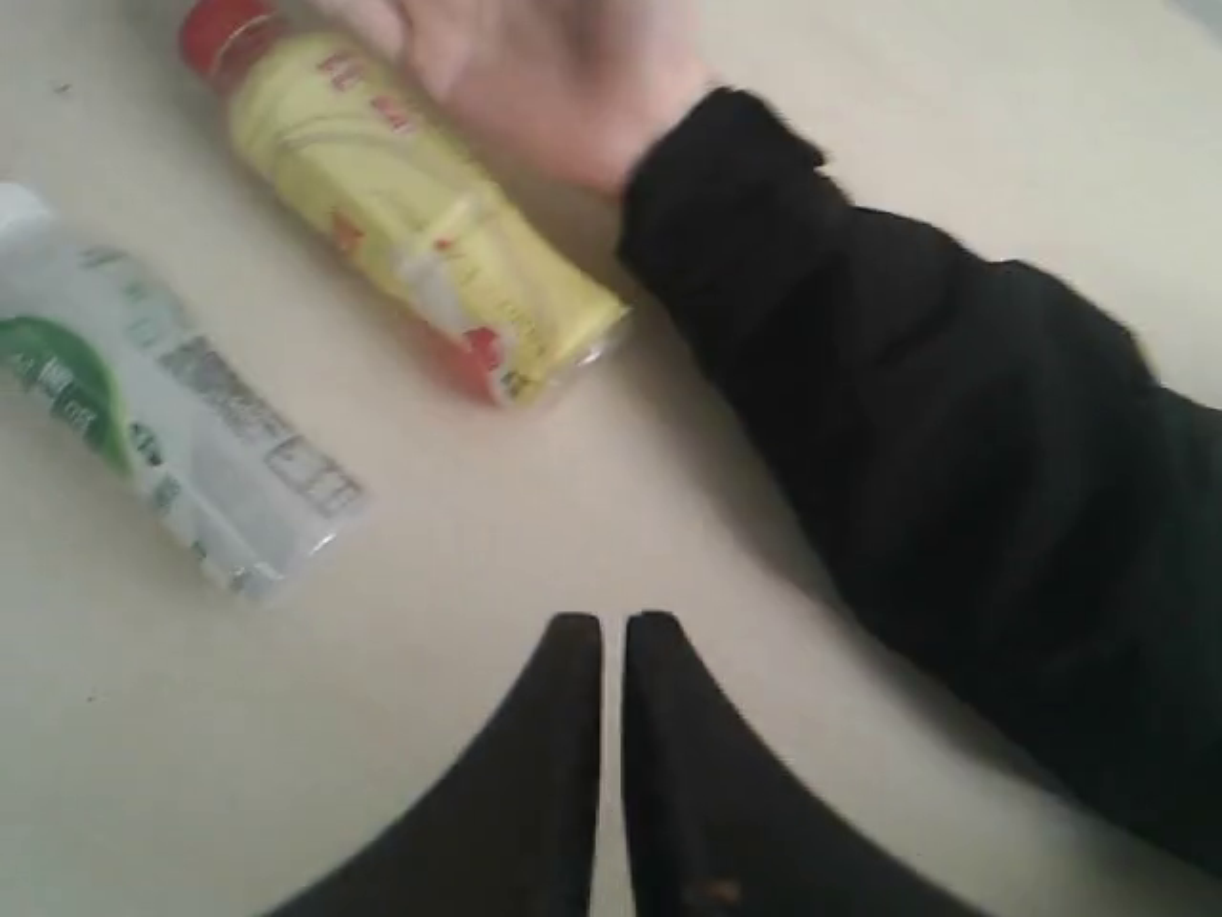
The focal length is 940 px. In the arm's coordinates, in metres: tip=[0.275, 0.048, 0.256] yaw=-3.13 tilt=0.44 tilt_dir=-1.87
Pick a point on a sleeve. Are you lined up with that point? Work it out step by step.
Sleeve: pixel (957, 497)
Spot straight below the gripper: (502, 541)
Gap right in the image ~ 0.151 m
Gap up in the image ~ 0.023 m
Image right, in the arm's axes = (cos(yaw), sin(yaw)) = (cos(-3.13), sin(-3.13)) = (-1.000, -0.012)
Image up, in the arm's axes = (-sin(yaw), cos(yaw)) = (0.012, -1.000)
Move = gap right * image right + gap up * image up = 0.151 * (-1.000, -0.012) + 0.023 * (0.012, -1.000) = (-0.151, -0.025) m
Target = tip + move = (0.275, 0.048) + (-0.151, -0.025) = (0.124, 0.023) m
Length of the move = sqrt((-0.151)**2 + (-0.025)**2) = 0.153 m
Lined up (within 0.02 m)? 0.153 >= 0.02, so no
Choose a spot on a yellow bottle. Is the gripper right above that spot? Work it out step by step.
Yellow bottle: pixel (419, 211)
Spot straight below the gripper: (502, 541)
Gap right in the image ~ -0.037 m
Gap up in the image ~ 0.124 m
Image right, in the arm's axes = (cos(yaw), sin(yaw)) = (cos(-3.13), sin(-3.13)) = (-1.000, -0.012)
Image up, in the arm's axes = (-sin(yaw), cos(yaw)) = (0.012, -1.000)
Move = gap right * image right + gap up * image up = -0.037 * (-1.000, -0.012) + 0.124 * (0.012, -1.000) = (0.038, -0.124) m
Target = tip + move = (0.275, 0.048) + (0.038, -0.124) = (0.313, -0.076) m
Length of the move = sqrt(0.038**2 + (-0.124)**2) = 0.130 m
Lined up (within 0.02 m)? 0.130 >= 0.02, so no
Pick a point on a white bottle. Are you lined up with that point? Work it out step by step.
White bottle: pixel (170, 411)
Spot straight below the gripper: (502, 541)
Gap right in the image ~ -0.115 m
Gap up in the image ~ 0.047 m
Image right, in the arm's axes = (cos(yaw), sin(yaw)) = (cos(-3.13), sin(-3.13)) = (-1.000, -0.012)
Image up, in the arm's axes = (-sin(yaw), cos(yaw)) = (0.012, -1.000)
Move = gap right * image right + gap up * image up = -0.115 * (-1.000, -0.012) + 0.047 * (0.012, -1.000) = (0.116, -0.046) m
Target = tip + move = (0.275, 0.048) + (0.116, -0.046) = (0.391, 0.002) m
Length of the move = sqrt(0.116**2 + (-0.046)**2) = 0.125 m
Lined up (within 0.02 m)? 0.125 >= 0.02, so no
